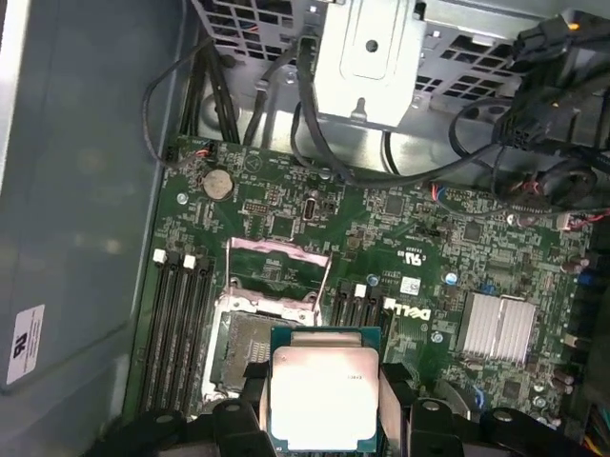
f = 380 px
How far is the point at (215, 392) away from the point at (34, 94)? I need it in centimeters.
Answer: It's about 21.9 centimeters.
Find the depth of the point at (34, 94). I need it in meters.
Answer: Close to 0.126 meters.
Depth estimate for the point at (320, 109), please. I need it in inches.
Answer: Depth: 7.2 inches.
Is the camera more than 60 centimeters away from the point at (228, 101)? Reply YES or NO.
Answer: NO.
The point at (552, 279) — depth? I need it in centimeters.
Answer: Roughly 27.0 centimeters from the viewpoint.
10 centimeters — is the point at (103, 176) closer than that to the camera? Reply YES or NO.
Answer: NO.
